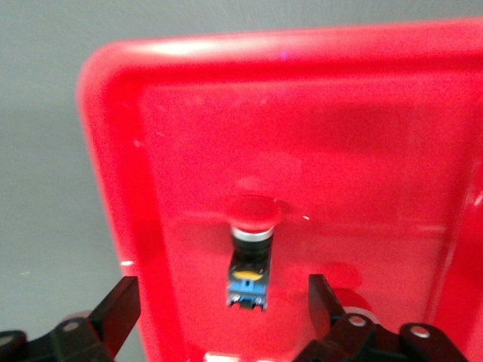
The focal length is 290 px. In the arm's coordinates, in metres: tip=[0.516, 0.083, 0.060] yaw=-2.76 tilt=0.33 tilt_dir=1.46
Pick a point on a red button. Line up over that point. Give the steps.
Red button: at (250, 249)
Going straight down, the gripper lands at: (237, 256)
Gap right in the image ~ 0.009 m
Gap up in the image ~ 0.007 m
Image right, in the arm's axes = (cos(yaw), sin(yaw)) = (cos(-2.76), sin(-2.76)) = (-0.928, -0.372)
Image up, in the arm's axes = (-sin(yaw), cos(yaw)) = (0.372, -0.928)
Move = gap right * image right + gap up * image up = 0.009 * (-0.928, -0.372) + 0.007 * (0.372, -0.928) = (-0.006, -0.010) m
Target = tip + move = (0.516, 0.083) + (-0.006, -0.010) = (0.510, 0.073) m
Length of the move = sqrt((-0.006)**2 + (-0.010)**2) = 0.012 m
Lined up already (within 0.02 m)? 0.012 < 0.02, so yes
